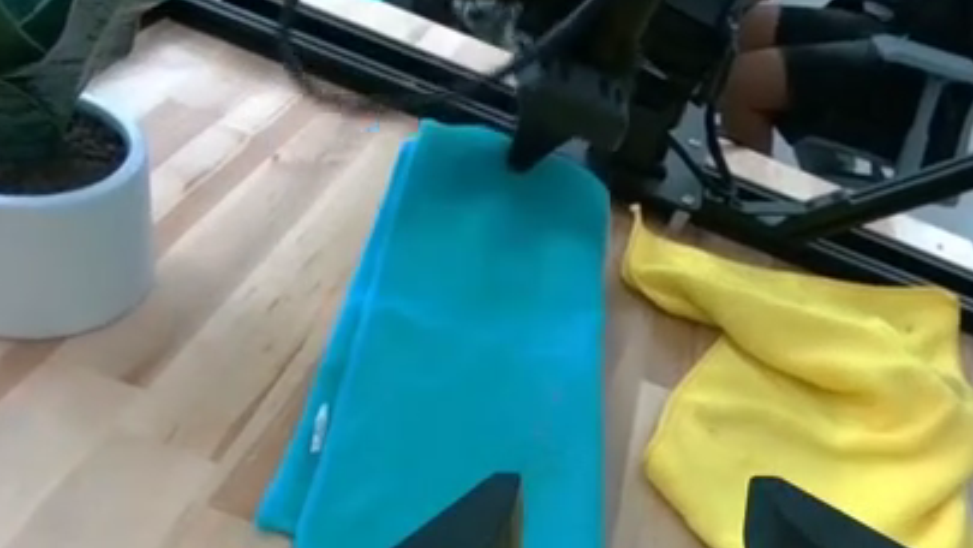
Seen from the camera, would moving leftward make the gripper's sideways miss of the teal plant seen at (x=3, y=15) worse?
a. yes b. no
b
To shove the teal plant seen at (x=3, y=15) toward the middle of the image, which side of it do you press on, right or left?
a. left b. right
a
